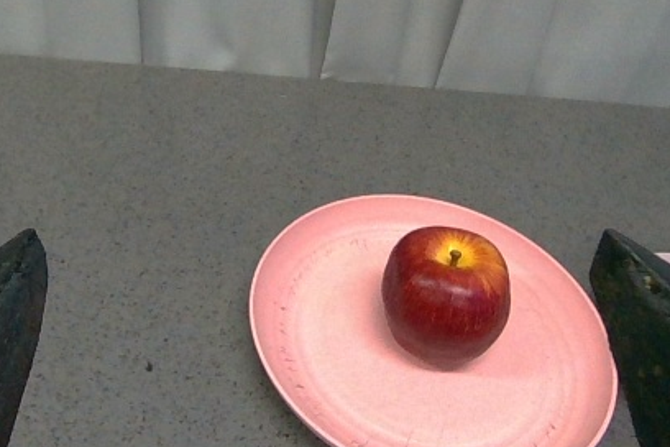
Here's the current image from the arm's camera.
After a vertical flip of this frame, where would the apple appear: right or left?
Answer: right
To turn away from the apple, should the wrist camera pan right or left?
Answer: left
